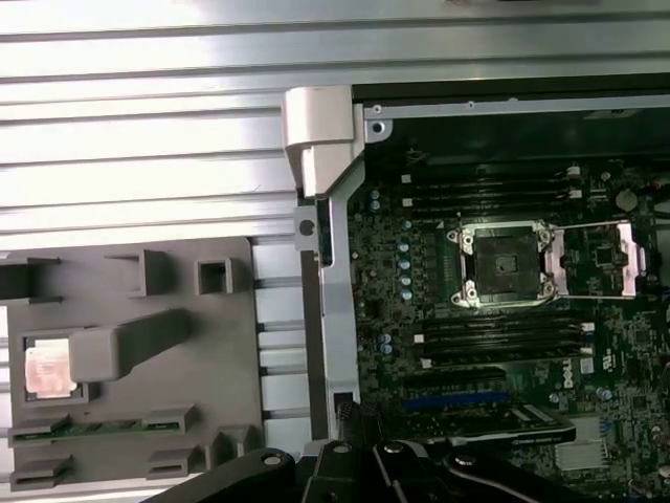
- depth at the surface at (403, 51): 39 cm.
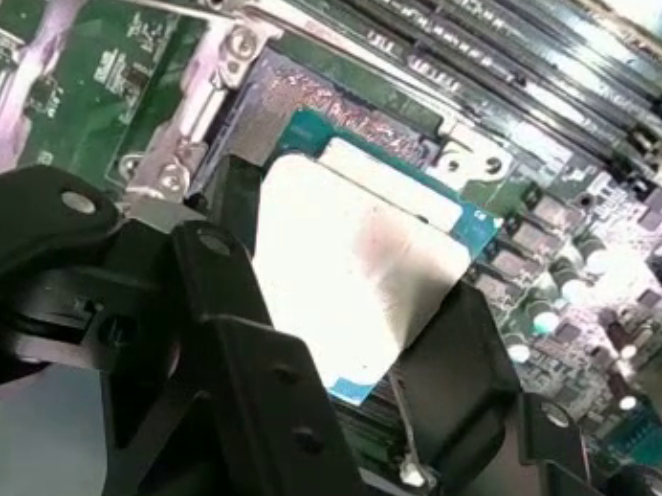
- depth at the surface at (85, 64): 22 cm.
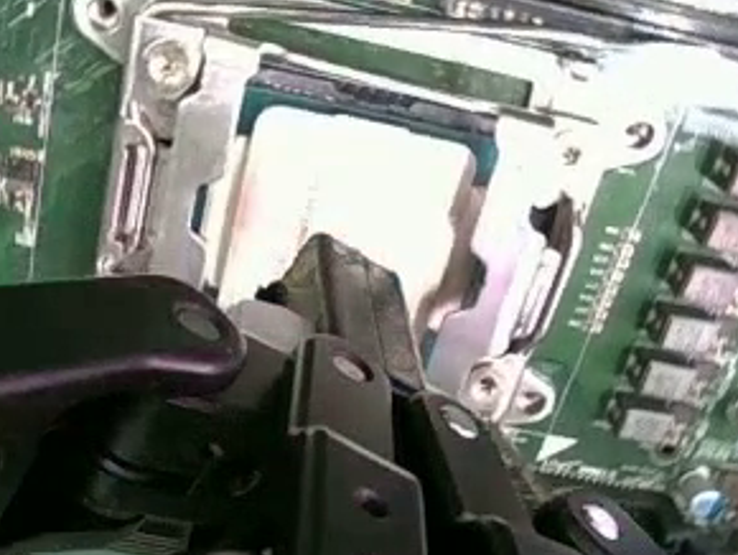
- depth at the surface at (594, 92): 18 cm.
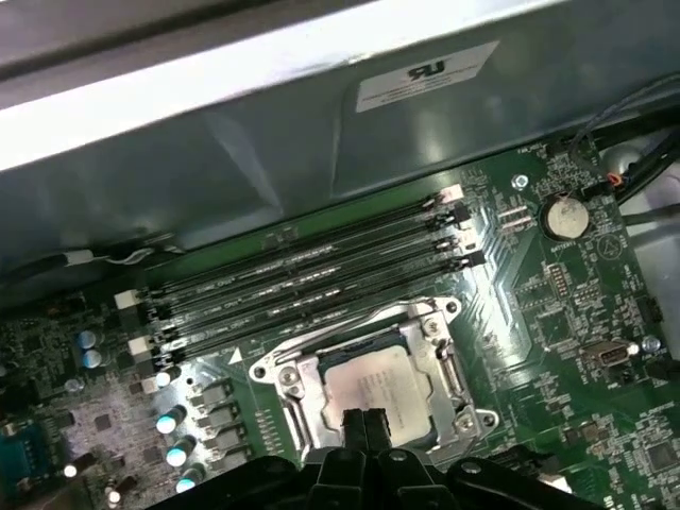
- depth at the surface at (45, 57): 5 cm.
